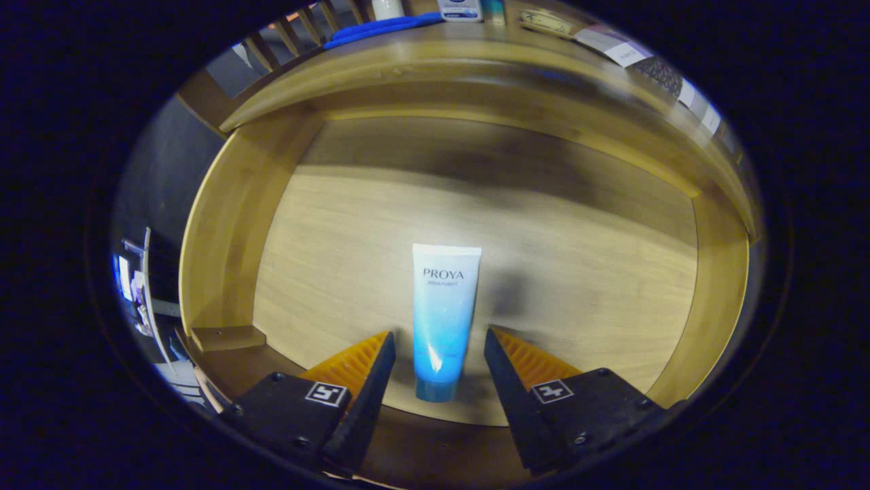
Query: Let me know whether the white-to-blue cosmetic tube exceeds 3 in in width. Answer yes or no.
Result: No
